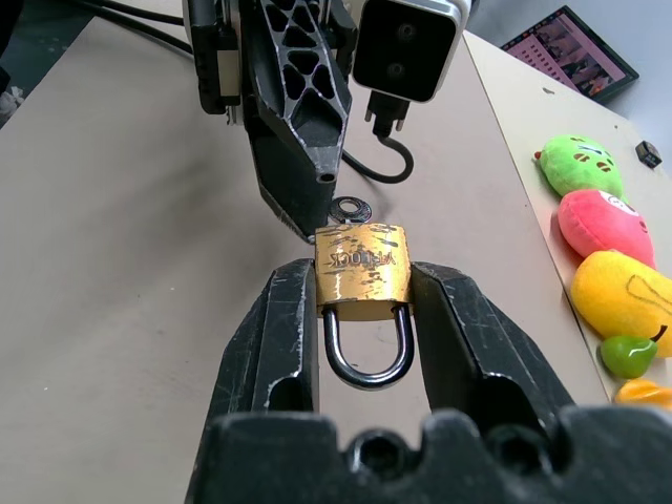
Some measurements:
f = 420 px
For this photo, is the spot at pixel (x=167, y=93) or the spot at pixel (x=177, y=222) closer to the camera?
spot at pixel (x=177, y=222)

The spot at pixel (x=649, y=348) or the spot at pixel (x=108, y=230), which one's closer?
spot at pixel (x=108, y=230)

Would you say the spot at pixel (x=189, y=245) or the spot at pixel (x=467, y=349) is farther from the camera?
spot at pixel (x=189, y=245)

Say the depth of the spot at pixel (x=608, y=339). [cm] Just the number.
29.7

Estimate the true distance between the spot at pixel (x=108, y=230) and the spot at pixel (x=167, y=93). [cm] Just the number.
11.1

